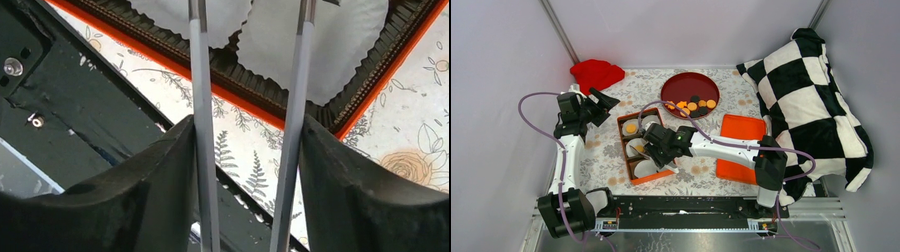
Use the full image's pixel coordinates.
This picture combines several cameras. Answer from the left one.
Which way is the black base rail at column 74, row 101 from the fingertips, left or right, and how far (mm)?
Left 141 millimetres.
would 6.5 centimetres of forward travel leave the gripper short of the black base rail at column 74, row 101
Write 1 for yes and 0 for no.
1
